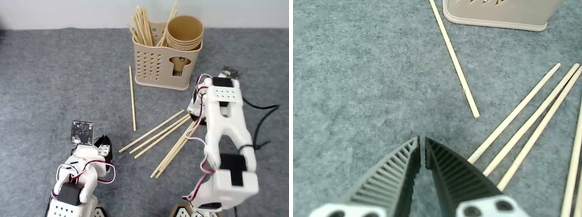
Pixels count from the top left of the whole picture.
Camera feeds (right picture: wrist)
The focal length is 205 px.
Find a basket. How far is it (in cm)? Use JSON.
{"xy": [496, 16], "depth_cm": 21.3}
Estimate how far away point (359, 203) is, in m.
0.079
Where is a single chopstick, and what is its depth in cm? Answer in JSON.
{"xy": [454, 58], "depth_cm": 19.6}
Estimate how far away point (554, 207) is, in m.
0.162
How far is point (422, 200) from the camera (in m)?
0.145
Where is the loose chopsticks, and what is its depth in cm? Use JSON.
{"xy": [528, 122], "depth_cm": 17.9}
